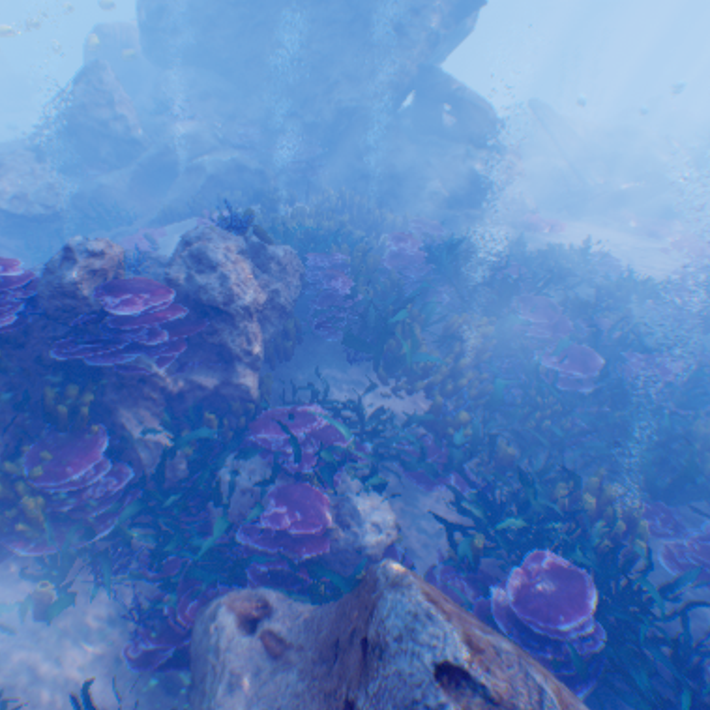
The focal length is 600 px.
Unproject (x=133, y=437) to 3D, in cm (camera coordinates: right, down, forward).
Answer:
(-278, 99, 747)

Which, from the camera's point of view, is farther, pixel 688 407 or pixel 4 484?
pixel 688 407

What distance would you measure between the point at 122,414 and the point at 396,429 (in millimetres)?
3989

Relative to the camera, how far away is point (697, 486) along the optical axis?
31.2 ft

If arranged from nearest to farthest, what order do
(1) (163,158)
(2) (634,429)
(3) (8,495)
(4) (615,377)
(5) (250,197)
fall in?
(3) (8,495), (2) (634,429), (4) (615,377), (5) (250,197), (1) (163,158)

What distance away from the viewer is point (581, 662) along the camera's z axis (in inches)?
261

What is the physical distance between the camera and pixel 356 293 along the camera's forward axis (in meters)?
10.3

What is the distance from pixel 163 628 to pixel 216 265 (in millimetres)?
4335

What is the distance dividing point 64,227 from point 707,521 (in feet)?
55.0

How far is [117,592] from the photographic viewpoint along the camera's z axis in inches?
265

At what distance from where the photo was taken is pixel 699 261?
17724 mm

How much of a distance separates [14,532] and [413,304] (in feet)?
24.7

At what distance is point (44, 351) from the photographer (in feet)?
23.9

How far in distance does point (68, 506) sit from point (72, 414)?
1091 mm

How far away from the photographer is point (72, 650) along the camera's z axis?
6.34 metres

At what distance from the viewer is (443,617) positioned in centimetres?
455

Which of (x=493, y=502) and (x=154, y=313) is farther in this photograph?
(x=493, y=502)

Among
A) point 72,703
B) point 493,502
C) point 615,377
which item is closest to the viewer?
point 72,703

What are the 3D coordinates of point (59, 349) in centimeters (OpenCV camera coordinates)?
(-354, -9, 697)

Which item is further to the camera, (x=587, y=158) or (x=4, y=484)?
(x=587, y=158)

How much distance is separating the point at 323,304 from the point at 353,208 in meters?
7.43

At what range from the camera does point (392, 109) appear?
63.7 feet

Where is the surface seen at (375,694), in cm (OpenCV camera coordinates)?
(12, 224, 432)
